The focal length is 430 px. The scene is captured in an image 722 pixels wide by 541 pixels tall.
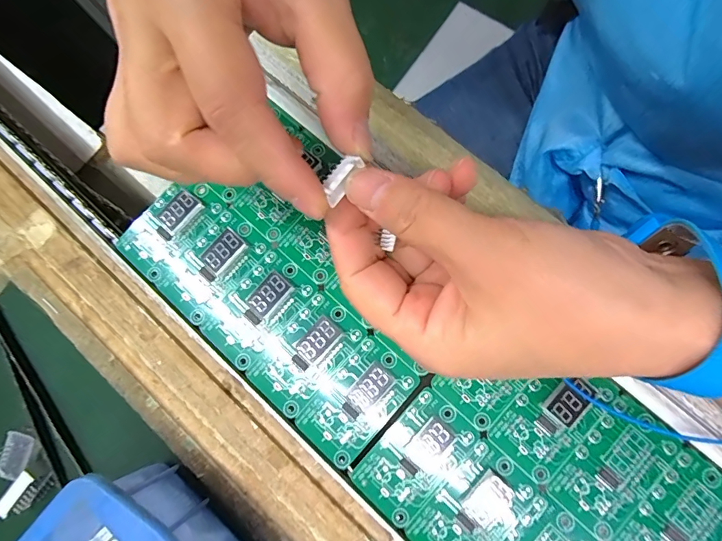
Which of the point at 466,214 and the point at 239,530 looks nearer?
the point at 466,214

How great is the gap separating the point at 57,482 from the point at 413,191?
239 millimetres

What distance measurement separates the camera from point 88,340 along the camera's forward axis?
0.233m

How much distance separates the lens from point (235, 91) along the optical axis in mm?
123

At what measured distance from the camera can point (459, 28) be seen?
111.2 centimetres

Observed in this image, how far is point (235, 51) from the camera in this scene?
121 millimetres

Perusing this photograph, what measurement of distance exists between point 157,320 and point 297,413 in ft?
0.302

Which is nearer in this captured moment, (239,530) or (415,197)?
(415,197)

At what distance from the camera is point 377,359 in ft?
0.745

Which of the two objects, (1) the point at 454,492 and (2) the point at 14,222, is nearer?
(1) the point at 454,492

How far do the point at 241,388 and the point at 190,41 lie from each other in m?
0.166

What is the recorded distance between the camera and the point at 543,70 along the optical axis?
410 millimetres

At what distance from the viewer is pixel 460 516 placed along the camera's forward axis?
21.0cm

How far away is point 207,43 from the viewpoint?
0.119 m

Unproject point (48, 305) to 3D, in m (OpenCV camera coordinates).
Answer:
(-0.172, 0.019, 0.237)

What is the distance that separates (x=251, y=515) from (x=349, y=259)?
14.1cm

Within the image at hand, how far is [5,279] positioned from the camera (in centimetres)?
24.4

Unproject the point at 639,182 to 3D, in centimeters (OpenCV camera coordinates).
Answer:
(22.7, -7.2, 34.6)

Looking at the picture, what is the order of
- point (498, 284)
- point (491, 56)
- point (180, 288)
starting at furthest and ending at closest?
point (491, 56) > point (180, 288) > point (498, 284)

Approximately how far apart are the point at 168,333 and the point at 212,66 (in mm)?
158

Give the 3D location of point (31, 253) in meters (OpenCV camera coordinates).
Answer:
(-0.189, -0.010, 0.246)

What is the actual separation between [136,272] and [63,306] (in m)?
0.042

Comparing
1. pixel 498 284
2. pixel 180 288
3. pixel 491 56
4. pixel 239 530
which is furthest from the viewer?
pixel 491 56
